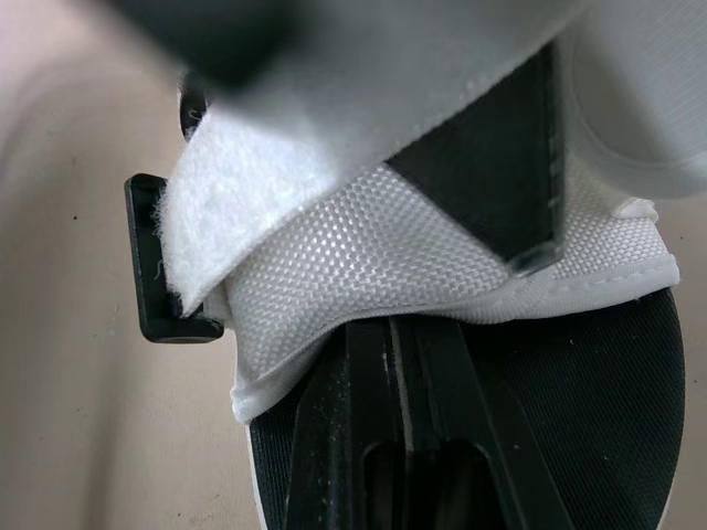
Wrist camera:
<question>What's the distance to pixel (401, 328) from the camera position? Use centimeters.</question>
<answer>Depth: 6.9 centimeters.</answer>
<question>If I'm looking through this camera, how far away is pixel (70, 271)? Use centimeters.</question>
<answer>Roughly 12.6 centimeters.</answer>
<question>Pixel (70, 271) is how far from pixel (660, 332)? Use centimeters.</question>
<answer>I get 15.2 centimeters.</answer>
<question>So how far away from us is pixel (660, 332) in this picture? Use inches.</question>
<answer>About 3.5 inches from the camera.</answer>
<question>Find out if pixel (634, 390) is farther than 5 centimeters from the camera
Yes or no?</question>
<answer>Yes</answer>
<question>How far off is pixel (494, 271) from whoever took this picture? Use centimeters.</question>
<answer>It's roughly 6.6 centimeters from the lens.</answer>
